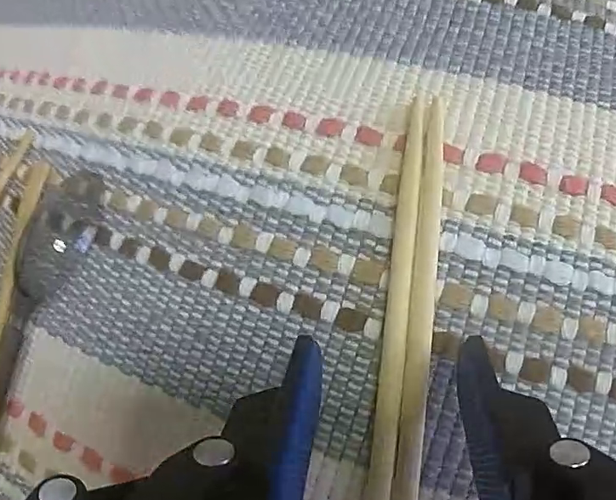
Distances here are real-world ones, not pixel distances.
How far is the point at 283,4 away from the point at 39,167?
11.5cm

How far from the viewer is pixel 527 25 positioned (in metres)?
0.159

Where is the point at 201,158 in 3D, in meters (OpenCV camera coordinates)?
(-0.036, -0.030, 0.170)

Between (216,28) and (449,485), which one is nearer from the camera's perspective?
(449,485)

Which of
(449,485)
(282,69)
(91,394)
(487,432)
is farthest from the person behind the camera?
(282,69)

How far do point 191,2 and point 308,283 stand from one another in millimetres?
134

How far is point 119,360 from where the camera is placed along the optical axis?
15.3 cm

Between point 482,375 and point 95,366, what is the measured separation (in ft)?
0.384

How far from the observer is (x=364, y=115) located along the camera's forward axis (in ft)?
0.529

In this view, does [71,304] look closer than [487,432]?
No

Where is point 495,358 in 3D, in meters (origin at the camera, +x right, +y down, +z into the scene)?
(0.048, 0.029, 0.128)

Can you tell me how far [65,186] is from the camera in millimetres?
181

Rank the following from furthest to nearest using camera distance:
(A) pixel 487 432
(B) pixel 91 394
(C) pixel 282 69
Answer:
(C) pixel 282 69 → (B) pixel 91 394 → (A) pixel 487 432

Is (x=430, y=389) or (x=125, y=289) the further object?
(x=125, y=289)

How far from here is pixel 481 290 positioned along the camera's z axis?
13.5 centimetres

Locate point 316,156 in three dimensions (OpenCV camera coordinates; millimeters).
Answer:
(2, -29, 159)

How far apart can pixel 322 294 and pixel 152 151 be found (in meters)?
0.080

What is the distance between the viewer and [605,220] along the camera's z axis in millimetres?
132

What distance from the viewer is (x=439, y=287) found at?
13.8 centimetres

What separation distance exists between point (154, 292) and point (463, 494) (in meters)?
0.106

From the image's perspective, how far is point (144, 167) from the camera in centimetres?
17.4

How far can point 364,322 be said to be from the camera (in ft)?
0.458

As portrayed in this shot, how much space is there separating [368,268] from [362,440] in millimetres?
47
